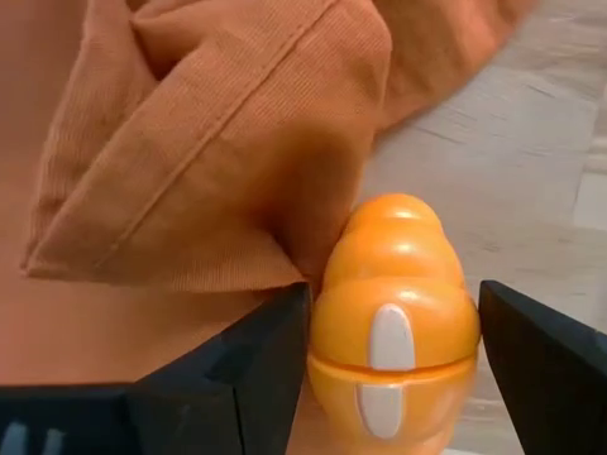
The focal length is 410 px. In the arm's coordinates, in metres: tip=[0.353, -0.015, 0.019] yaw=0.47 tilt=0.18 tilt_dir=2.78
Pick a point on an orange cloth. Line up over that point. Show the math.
Orange cloth: at (233, 96)
Going straight down, the gripper lands at: (401, 297)
Offset right in the picture ≈ -0.033 m
Offset up in the picture ≈ 0.049 m
Picture right, in the arm's axes = (cos(yaw), sin(yaw)) = (cos(0.47), sin(0.47)) = (0.892, 0.453)
Picture up, in the arm's axes = (-sin(yaw), cos(yaw)) = (-0.453, 0.892)
Move = offset right × picture right + offset up × picture up = -0.033 × (0.892, 0.453) + 0.049 × (-0.453, 0.892) = (-0.052, 0.029) m
Goal = tip + move = (0.353, -0.015) + (-0.052, 0.029) = (0.301, 0.014) m
Distance to move = √((-0.052)² + 0.029²) = 0.060 m
Already lined up (within 0.02 m)? 0.060 ≥ 0.02, so no
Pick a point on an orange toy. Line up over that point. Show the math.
Orange toy: at (396, 321)
Going straight down, the gripper lands at: (401, 297)
Offset right in the picture ≈ 0.000 m
Offset up in the picture ≈ 0.004 m
Picture right, in the arm's axes = (cos(yaw), sin(yaw)) = (cos(0.47), sin(0.47)) = (0.892, 0.453)
Picture up, in the arm's axes = (-sin(yaw), cos(yaw)) = (-0.453, 0.892)
Move = offset right × picture right + offset up × picture up = 0.000 × (0.892, 0.453) + 0.004 × (-0.453, 0.892) = (-0.002, 0.004) m
Goal = tip + move = (0.353, -0.015) + (-0.002, 0.004) = (0.351, -0.011) m
Distance to move = √((-0.002)² + 0.004²) = 0.004 m
Already lined up (within 0.02 m)? 0.004 < 0.02, so yes
